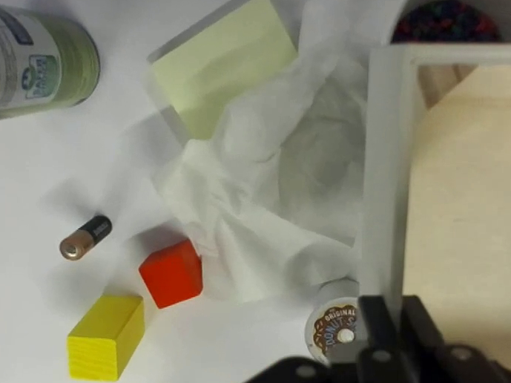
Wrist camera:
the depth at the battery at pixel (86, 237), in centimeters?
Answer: around 30.3 cm
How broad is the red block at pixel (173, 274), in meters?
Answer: around 0.035 m
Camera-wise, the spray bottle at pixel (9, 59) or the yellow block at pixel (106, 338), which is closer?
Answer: the spray bottle
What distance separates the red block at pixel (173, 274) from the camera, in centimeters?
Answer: around 32.0 cm
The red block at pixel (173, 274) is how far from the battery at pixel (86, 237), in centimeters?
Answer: around 5.2 cm
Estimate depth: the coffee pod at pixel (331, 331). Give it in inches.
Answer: around 12.5 in
